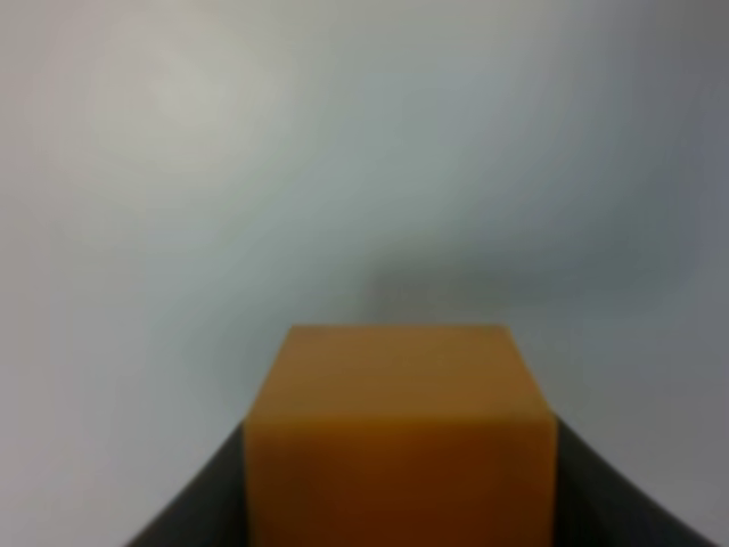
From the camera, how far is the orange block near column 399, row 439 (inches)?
The orange block near column 399, row 439 lies at roughly 3.8 inches from the camera.

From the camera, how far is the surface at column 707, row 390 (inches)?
The surface at column 707, row 390 lies at roughly 6.2 inches from the camera.

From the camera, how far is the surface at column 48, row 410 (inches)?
The surface at column 48, row 410 lies at roughly 6.2 inches from the camera.

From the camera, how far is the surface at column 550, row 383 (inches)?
The surface at column 550, row 383 lies at roughly 6.2 inches from the camera.

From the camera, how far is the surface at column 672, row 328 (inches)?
The surface at column 672, row 328 lies at roughly 6.0 inches from the camera.

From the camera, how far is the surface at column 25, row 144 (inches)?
The surface at column 25, row 144 lies at roughly 5.5 inches from the camera.

